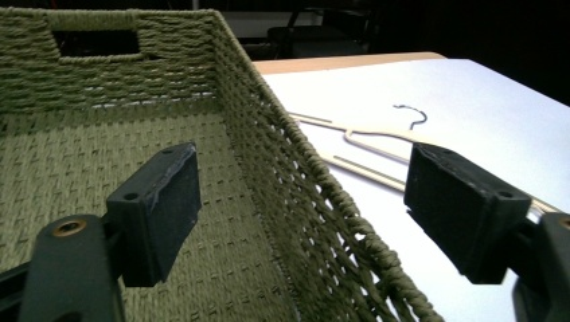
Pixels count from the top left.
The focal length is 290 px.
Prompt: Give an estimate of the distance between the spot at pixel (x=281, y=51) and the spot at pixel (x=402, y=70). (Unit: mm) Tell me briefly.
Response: Roughly 756 mm in a straight line.

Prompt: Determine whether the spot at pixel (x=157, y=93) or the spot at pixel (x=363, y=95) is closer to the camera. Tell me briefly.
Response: Going with the spot at pixel (x=157, y=93).

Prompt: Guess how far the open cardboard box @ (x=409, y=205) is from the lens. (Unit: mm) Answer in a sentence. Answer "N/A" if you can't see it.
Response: N/A

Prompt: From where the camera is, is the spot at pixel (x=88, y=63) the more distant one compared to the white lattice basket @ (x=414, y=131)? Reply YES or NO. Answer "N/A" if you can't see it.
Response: N/A

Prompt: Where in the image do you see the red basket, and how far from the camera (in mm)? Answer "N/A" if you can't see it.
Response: N/A

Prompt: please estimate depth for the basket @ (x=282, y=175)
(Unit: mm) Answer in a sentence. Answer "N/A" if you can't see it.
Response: It's about 198 mm away.

